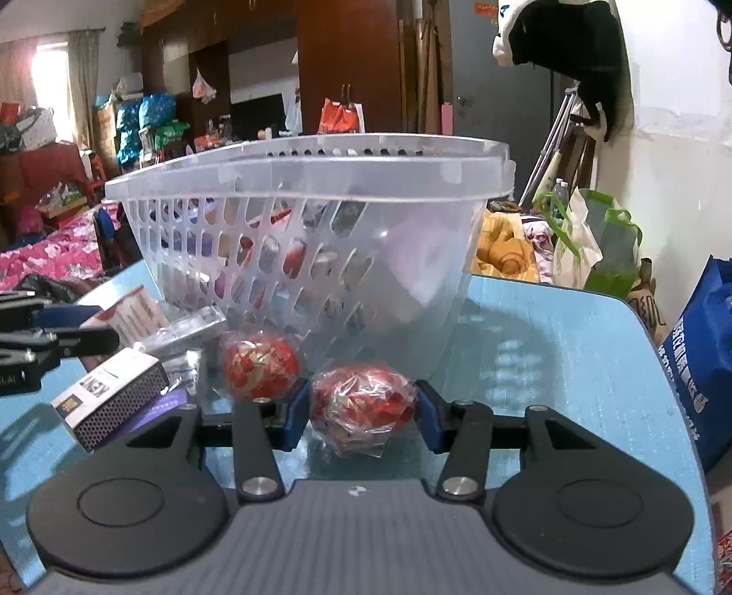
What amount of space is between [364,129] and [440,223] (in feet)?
7.693

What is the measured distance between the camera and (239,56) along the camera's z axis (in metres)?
2.470

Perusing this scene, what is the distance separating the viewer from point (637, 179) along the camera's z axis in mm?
752

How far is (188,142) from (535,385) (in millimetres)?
3334

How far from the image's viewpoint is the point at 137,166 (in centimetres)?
242.9

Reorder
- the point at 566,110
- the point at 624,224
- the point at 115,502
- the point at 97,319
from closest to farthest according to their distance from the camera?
the point at 115,502, the point at 97,319, the point at 624,224, the point at 566,110

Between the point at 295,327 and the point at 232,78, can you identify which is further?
the point at 232,78

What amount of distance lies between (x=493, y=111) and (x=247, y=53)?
2.284 metres

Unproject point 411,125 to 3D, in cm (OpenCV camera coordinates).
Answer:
(34.8, -129.0, 220.1)

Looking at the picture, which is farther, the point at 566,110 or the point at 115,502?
the point at 566,110

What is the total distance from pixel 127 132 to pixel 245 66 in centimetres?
127.3

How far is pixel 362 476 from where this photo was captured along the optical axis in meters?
0.144

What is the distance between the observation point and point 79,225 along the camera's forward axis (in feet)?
4.346

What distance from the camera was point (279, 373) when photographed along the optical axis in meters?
0.169

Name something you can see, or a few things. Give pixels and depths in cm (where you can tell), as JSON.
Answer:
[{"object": "red wrapped ball", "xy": [361, 404]}, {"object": "basket", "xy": [320, 160], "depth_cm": 11.6}]

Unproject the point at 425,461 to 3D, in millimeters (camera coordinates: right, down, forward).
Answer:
(30, 74, 148)

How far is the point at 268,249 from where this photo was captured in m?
0.162

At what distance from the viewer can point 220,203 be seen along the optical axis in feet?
0.516
